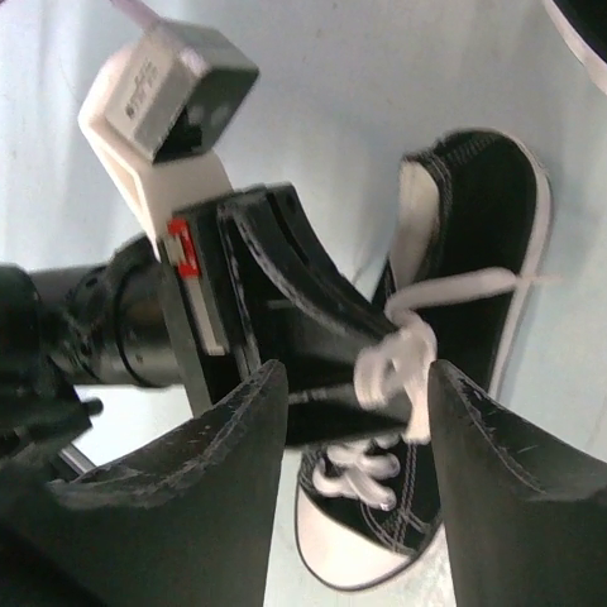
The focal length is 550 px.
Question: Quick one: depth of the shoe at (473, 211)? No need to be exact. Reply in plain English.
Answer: Somewhere near 8 inches.

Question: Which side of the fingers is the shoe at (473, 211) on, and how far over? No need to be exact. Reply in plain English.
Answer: 2 inches right.

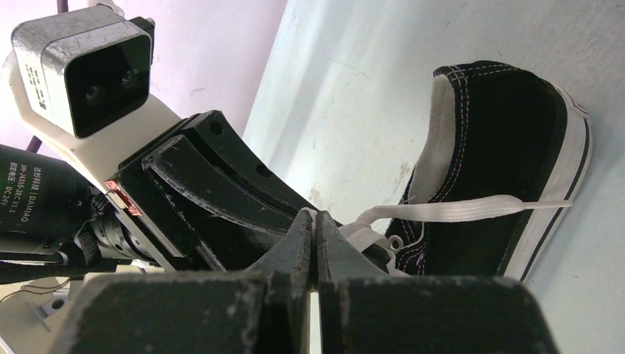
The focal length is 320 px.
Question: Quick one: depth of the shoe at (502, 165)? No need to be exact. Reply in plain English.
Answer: Somewhere near 6 inches.

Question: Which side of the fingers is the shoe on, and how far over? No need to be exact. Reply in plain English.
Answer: 3 inches right.

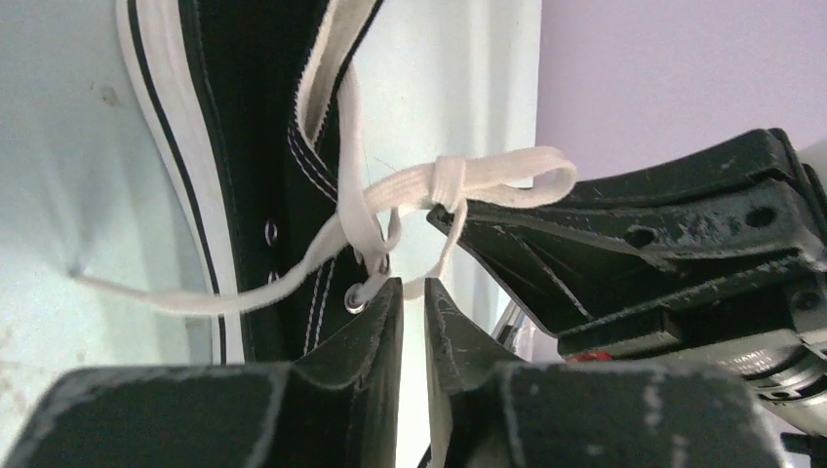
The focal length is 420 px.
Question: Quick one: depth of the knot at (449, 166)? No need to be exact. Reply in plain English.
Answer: Somewhere near 5 inches.

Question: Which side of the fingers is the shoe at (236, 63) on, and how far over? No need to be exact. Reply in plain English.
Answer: 2 inches left.

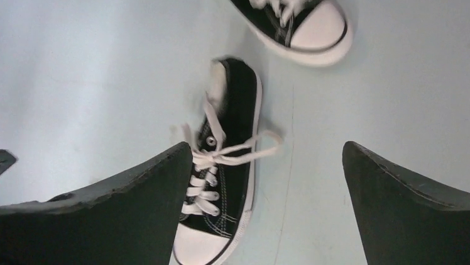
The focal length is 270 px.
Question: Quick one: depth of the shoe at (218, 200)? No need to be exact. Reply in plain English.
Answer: Somewhere near 12 inches.

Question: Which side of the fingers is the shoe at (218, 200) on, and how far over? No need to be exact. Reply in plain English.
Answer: 2 inches left.

